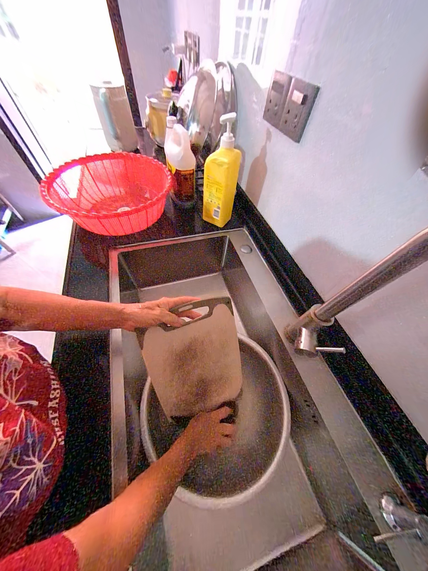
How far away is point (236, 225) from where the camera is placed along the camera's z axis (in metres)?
0.65

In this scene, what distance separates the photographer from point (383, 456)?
12.52 inches

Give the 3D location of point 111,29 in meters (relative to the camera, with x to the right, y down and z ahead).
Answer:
(-0.664, -1.653, 1.189)

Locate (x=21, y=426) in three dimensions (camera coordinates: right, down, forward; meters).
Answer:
(-0.205, 0.150, 0.196)

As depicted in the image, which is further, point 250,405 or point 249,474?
point 250,405

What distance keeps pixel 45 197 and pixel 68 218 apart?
173.1 cm

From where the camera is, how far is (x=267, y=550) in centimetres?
38.1

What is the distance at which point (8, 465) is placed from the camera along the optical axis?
0.17m

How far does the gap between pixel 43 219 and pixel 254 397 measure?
90.03 inches

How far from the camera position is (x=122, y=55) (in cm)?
120.6

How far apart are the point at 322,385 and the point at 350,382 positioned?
0.05m

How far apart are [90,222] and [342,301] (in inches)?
23.56

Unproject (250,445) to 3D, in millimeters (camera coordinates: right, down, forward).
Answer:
(84, 367, 421)

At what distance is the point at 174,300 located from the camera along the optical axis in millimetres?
353

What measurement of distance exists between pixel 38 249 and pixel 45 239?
10.2cm

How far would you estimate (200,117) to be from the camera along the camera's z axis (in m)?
0.68

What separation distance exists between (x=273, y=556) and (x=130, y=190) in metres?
1.07

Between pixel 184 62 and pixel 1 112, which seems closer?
pixel 184 62

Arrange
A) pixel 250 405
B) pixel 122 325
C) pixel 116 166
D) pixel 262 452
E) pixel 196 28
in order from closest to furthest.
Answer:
1. pixel 122 325
2. pixel 262 452
3. pixel 250 405
4. pixel 116 166
5. pixel 196 28

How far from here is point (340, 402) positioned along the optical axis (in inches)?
15.11

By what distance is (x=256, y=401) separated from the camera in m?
0.48

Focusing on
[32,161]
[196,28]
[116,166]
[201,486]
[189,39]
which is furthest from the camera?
[32,161]

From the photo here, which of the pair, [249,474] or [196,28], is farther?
[196,28]
